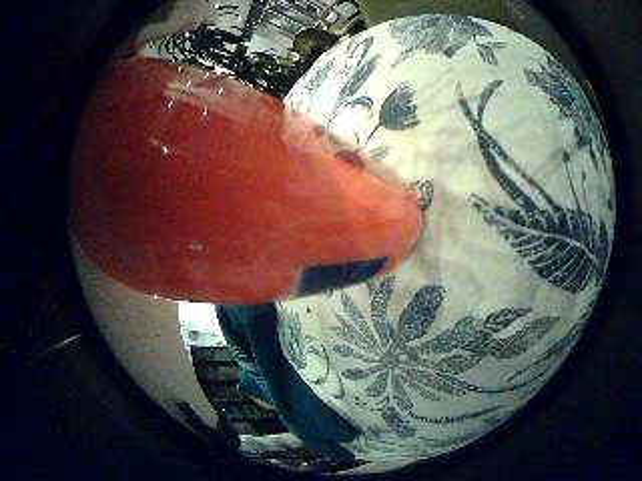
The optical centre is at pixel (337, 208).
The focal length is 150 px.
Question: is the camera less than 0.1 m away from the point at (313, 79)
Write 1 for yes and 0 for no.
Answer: 0

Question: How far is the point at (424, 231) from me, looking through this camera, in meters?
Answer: 0.064 m.

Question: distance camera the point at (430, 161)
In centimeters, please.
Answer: 6.7 cm.

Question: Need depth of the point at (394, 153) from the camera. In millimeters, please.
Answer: 83 mm.

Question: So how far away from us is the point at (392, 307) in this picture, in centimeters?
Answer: 6.6 cm.

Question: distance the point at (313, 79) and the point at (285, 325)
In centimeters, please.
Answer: 37.3 cm.

